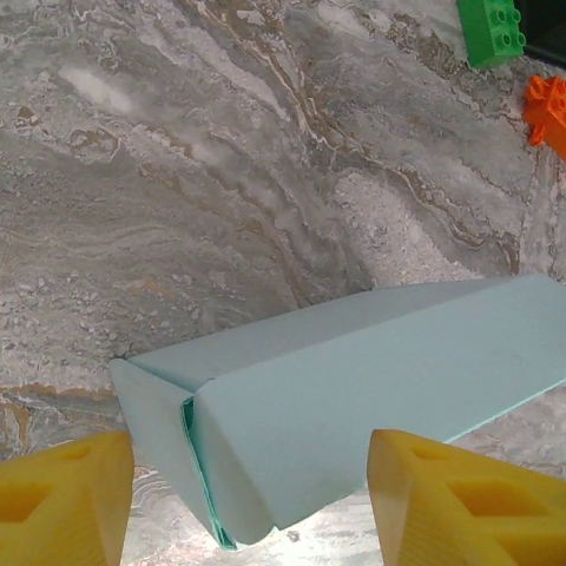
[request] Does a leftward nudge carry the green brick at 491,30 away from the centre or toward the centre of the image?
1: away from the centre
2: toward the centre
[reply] 2: toward the centre
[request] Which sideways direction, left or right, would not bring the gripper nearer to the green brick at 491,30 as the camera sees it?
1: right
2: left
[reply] 2: left
